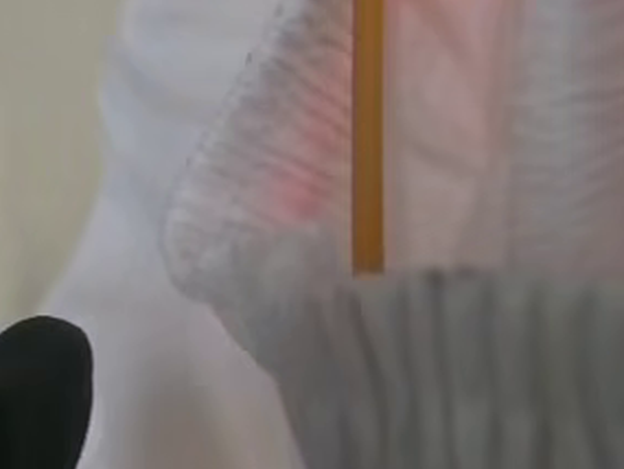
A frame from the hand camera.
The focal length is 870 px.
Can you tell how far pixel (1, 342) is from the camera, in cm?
Pixel (1, 342) sits about 9.1 centimeters away.

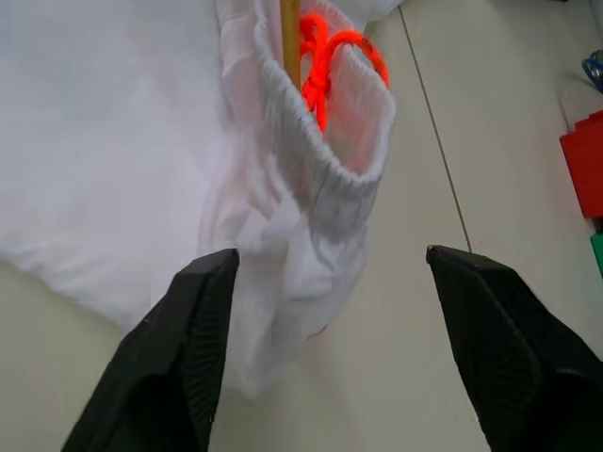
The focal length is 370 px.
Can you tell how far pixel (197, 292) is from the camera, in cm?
Pixel (197, 292) sits about 7.2 centimeters away.

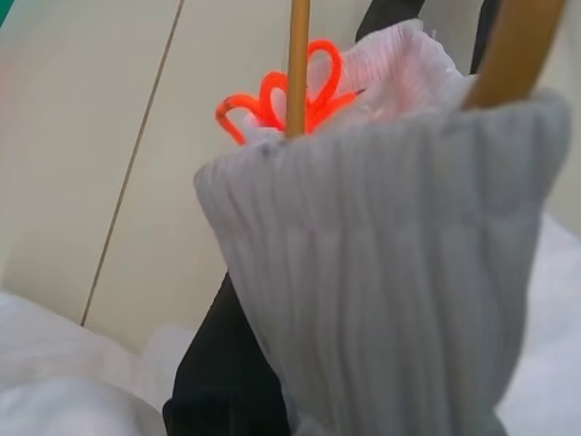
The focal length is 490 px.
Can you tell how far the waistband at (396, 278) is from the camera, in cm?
The waistband at (396, 278) sits about 7.1 centimeters away.

